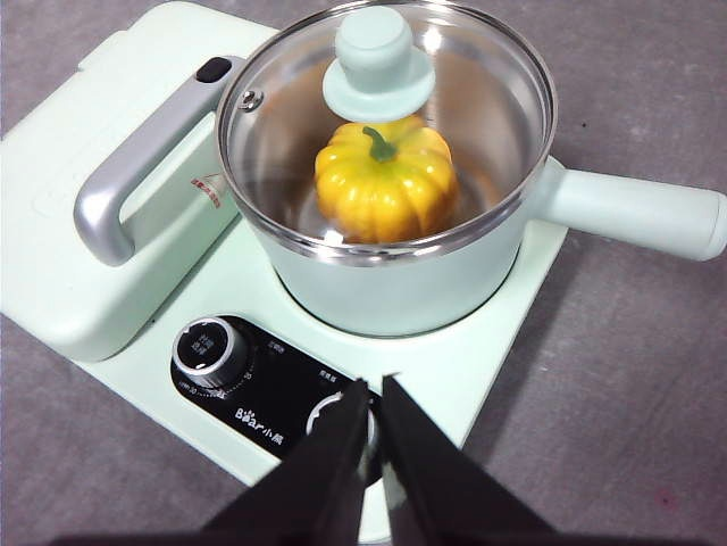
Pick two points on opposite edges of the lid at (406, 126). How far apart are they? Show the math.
True size: about 15.0 cm
Edge pixels: (220, 160), (555, 100)
Size in pixels = sqrt((555 - 220)^2 + (160 - 100)^2) = 340 px
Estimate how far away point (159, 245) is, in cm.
28.6
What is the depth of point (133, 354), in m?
0.288
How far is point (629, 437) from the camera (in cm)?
29.1
